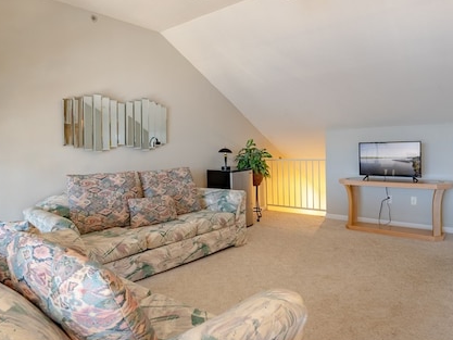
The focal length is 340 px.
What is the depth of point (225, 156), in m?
4.93
